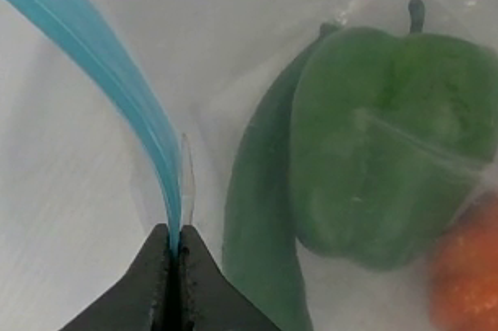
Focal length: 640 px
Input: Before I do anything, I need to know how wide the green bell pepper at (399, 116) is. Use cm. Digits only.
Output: 8.6
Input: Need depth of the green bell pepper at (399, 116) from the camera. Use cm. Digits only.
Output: 26.7
